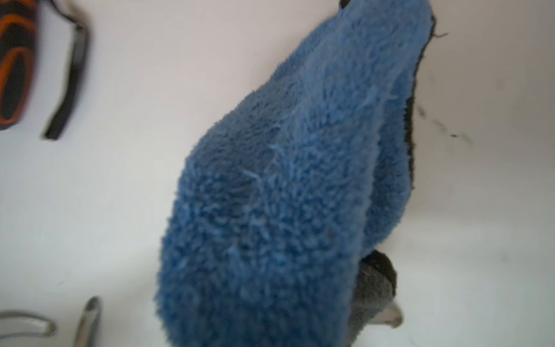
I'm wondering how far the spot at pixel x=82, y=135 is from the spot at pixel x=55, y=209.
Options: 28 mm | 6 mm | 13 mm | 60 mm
60 mm
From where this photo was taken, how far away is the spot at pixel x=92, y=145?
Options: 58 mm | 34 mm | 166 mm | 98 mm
166 mm
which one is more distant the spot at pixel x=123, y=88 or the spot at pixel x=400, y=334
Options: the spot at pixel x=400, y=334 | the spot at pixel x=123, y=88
the spot at pixel x=123, y=88
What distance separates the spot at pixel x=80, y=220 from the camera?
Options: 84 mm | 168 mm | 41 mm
168 mm
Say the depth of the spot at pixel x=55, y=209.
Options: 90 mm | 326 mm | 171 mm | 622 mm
171 mm
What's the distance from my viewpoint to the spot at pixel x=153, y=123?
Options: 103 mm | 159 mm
159 mm
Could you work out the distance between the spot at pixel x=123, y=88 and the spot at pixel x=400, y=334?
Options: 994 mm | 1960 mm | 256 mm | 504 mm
256 mm
